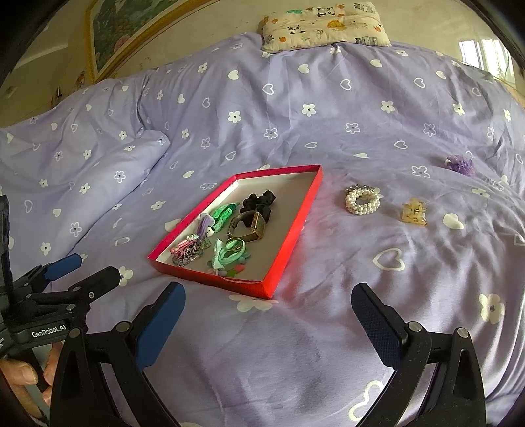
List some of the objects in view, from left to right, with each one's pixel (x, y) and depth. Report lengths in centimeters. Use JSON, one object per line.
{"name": "purple scrunchie", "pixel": [206, 220], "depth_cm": 30.9}
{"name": "green hair clip", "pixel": [221, 214], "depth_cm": 35.7}
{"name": "mint green hair tie", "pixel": [234, 248], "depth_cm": 25.6}
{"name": "wristwatch", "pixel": [258, 224], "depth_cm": 27.6}
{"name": "black scrunchie", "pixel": [261, 204], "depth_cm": 31.6}
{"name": "red box lid", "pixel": [265, 287], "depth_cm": 17.8}
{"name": "pearl bracelet", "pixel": [367, 192], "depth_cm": 29.4}

